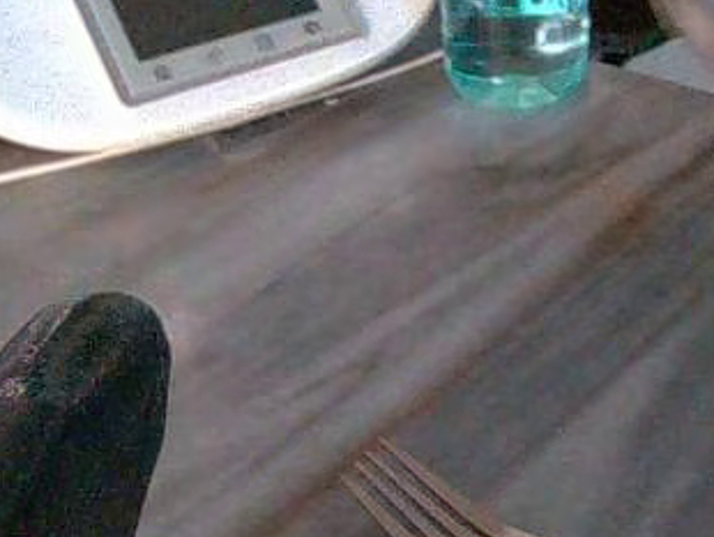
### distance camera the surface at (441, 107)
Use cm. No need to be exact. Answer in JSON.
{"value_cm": 46}

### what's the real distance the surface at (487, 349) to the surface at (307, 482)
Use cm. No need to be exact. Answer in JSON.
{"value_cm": 8}

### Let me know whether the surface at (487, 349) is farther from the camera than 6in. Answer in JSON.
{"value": true}

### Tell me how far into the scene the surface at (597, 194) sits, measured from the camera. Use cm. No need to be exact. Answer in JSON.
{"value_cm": 37}

